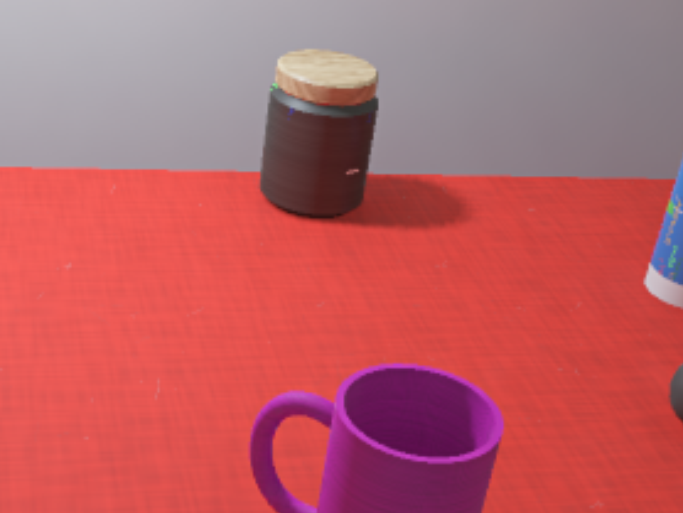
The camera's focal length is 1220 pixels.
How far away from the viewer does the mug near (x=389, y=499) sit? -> 453 millimeters
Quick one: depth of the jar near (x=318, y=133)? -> 794 millimeters
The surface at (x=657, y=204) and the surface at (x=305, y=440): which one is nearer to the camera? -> The surface at (x=305, y=440)
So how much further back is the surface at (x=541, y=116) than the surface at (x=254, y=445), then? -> 763 millimeters
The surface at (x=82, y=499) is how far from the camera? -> 540 millimeters
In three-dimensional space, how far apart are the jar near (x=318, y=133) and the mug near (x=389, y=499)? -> 383 millimeters
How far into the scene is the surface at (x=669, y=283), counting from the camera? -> 786 millimeters
